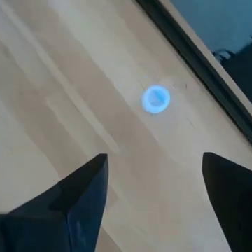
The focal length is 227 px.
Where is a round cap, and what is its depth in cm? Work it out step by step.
Position in the image: (156, 99)
Edges: (141, 99), (169, 99)
Apparent size = 169 − 141 = 28 px
Real size ≈ 3.2 cm
Depth = focal length × real size / apparent size = 227 × 3.2 / 28 = 25.9 cm
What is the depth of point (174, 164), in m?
0.323
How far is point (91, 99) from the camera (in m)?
0.326
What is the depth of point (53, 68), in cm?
32.8
